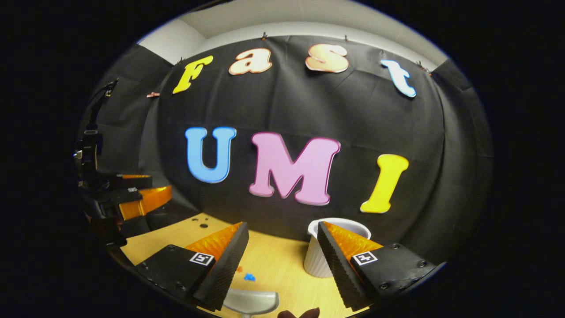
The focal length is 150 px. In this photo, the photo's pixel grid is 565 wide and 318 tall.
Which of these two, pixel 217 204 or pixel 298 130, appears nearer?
pixel 298 130

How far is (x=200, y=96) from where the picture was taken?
1.852 ft

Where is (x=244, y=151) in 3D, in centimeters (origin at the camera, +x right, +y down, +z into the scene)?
(-16.7, -5.5, 58.8)

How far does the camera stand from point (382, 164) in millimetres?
453

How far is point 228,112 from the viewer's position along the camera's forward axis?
0.564 m

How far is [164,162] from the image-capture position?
0.761 meters

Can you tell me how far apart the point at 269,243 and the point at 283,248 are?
8.5cm

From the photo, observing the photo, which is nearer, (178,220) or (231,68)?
(231,68)

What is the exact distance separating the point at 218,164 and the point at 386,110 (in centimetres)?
77.7

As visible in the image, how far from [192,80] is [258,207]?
2.905 ft

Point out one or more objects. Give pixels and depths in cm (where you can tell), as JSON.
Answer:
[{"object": "blue scrap", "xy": [249, 277]}, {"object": "white bin", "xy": [314, 263], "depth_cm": 34.3}]

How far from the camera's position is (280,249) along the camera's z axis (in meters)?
0.565

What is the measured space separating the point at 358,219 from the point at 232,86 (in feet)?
2.936

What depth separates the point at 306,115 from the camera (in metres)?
0.493

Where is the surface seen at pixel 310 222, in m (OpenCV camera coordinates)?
(0.123, 0.312, 0.588)

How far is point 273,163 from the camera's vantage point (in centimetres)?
56.2

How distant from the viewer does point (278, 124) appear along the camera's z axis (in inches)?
20.71

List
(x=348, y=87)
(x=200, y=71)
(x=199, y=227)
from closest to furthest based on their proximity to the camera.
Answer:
(x=348, y=87)
(x=200, y=71)
(x=199, y=227)
